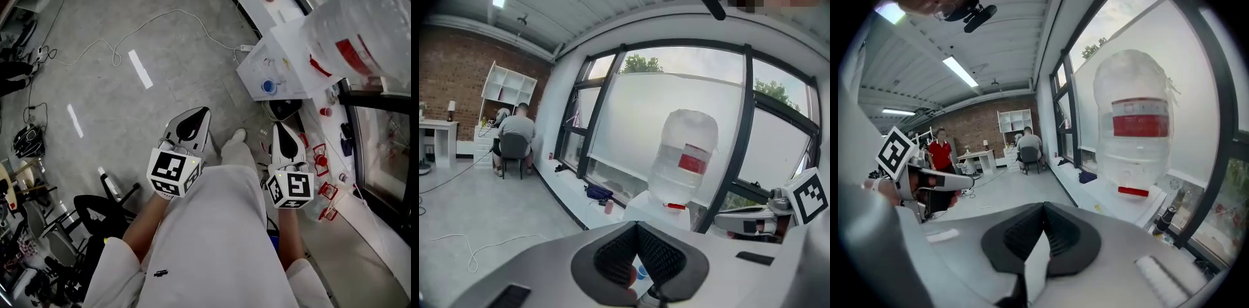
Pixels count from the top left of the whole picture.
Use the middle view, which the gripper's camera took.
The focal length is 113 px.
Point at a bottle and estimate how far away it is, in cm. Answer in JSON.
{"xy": [685, 159], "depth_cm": 43.0}
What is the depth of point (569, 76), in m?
1.636
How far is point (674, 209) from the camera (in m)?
0.506
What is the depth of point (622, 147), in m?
1.352
